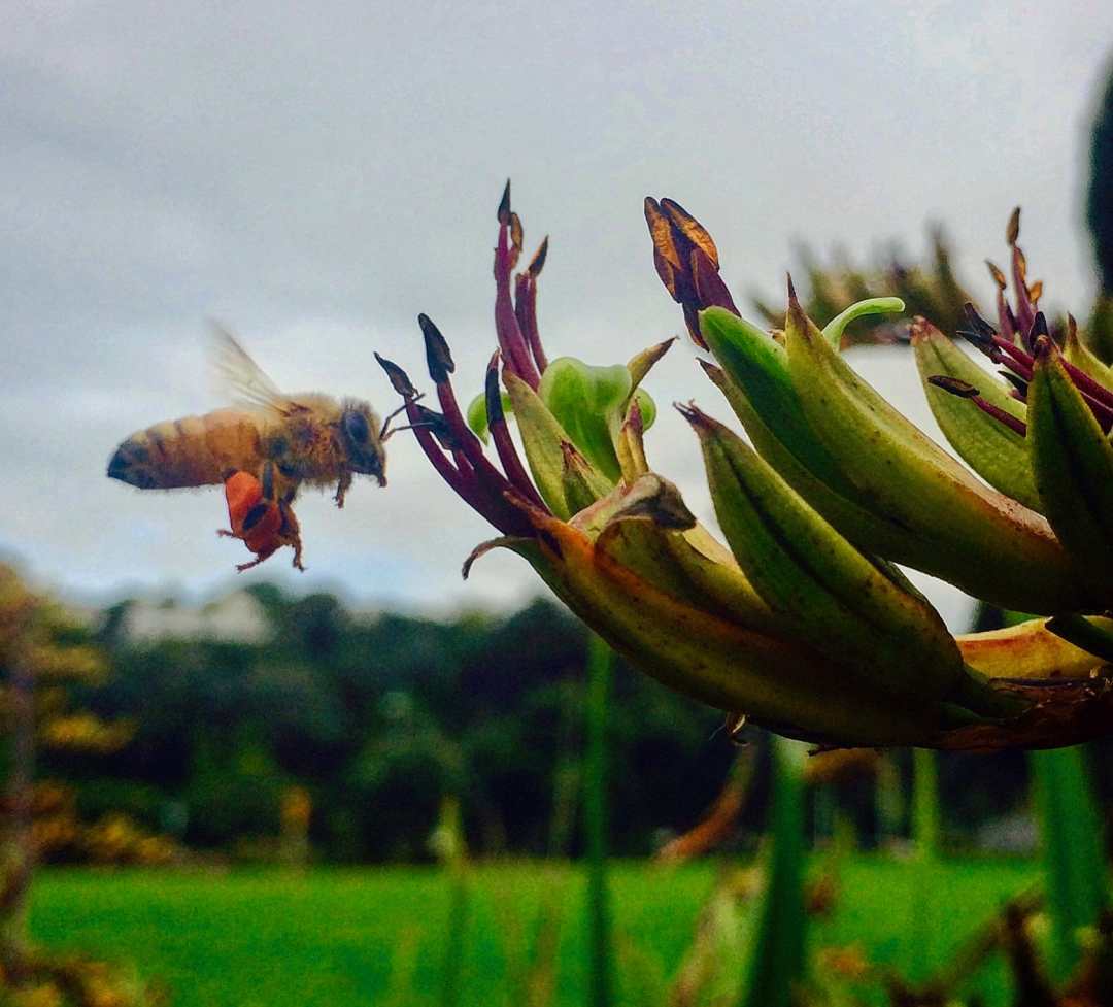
Question: Camera-to-curved seed pod near (719, 651) range? Give it in metres. Tell me briefly.
Answer: It's 0.107 m away.

Question: In this picture, how far from the camera is the reddish purple stem near (508, 315)? Give it in metres. Tell me briefly.
Answer: About 0.115 m from the camera.

Question: From this vantage point, how far off is the spot at (1053, 395)? Give it in metres. Tell me briefly.
Answer: 0.105 m from the camera.

Question: Estimate the distance between the camera and the spot at (882, 541). Give it in metres. Tell me briefly.
Answer: The camera is 0.109 m from the spot at (882, 541).

Question: What distance separates the spot at (882, 541) from the spot at (1053, 395)? Give it in metres. Tell me briefly.
Answer: Somewhere around 0.012 m.

